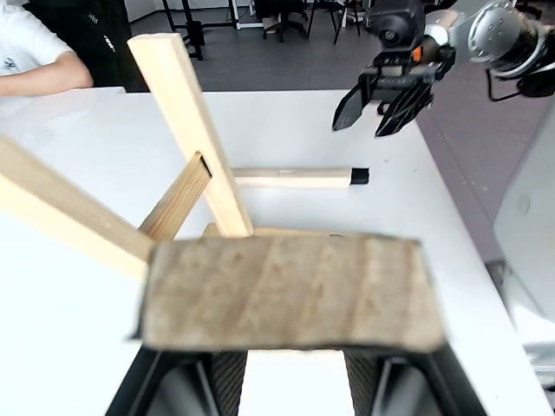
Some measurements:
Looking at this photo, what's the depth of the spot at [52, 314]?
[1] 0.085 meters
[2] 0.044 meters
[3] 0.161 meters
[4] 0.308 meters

[4]

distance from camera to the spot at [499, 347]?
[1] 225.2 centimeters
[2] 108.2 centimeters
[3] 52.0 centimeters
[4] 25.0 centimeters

[4]

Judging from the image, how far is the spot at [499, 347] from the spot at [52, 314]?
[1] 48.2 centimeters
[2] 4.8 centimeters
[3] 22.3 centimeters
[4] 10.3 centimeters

[1]

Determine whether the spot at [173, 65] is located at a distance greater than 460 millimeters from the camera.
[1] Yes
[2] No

[2]

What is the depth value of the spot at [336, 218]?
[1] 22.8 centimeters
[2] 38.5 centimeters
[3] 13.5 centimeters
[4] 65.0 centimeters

[2]

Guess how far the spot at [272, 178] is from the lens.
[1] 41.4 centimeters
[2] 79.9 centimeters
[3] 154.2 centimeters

[1]

